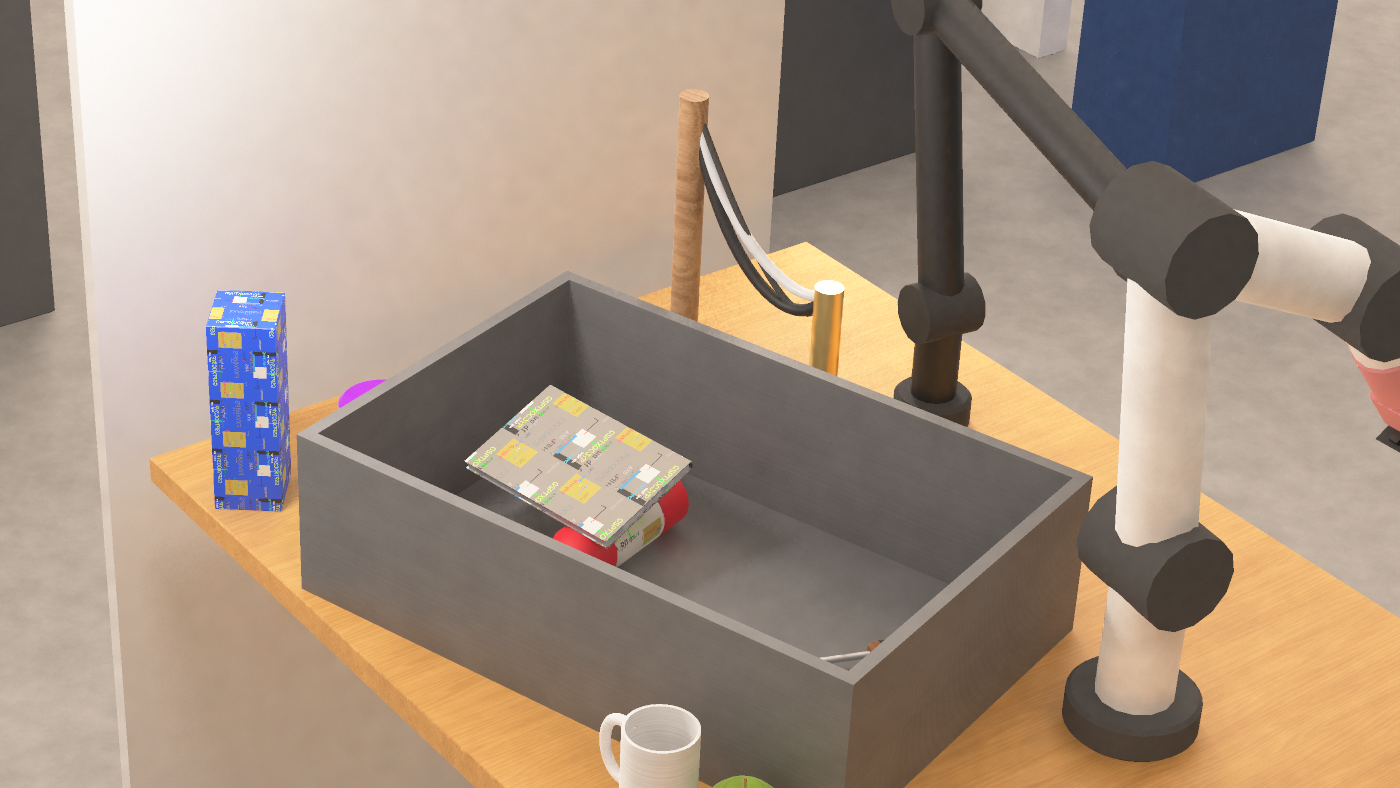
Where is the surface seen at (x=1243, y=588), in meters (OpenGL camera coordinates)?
(0.521, -0.186, -2.800)

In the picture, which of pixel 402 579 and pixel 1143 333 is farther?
pixel 402 579

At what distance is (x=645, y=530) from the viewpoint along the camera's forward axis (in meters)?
2.769

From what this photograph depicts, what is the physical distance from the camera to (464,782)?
3533 millimetres

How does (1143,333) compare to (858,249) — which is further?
(858,249)

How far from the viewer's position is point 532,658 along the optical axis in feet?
8.458

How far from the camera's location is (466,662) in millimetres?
2634

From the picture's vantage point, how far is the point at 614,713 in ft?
8.035

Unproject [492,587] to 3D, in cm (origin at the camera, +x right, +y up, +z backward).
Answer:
(-18.2, -17.0, -257.1)

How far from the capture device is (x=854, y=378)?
3105 millimetres

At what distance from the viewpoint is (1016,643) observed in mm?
2623

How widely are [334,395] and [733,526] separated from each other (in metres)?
0.526

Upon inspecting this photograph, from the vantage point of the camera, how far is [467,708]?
8.487ft

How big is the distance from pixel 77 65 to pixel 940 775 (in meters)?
1.044

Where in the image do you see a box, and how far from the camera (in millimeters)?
(249, 400), 2775 millimeters

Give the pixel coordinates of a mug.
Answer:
(654, 747)

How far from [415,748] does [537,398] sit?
76.5 cm

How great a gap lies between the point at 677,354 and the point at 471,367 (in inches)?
8.04

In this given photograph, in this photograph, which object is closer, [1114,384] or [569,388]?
[569,388]
